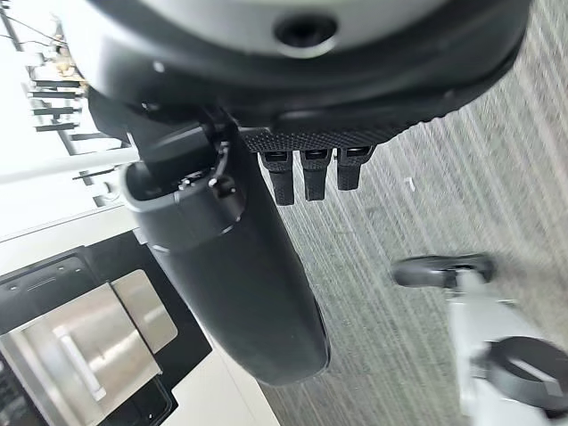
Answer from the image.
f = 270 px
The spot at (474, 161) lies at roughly 55.2 cm from the camera.
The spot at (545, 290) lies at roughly 55.1 cm from the camera.
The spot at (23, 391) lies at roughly 53.8 cm from the camera.
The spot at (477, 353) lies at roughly 31.3 cm from the camera.
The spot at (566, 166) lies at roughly 48.1 cm from the camera.
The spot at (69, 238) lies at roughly 86.3 cm from the camera.
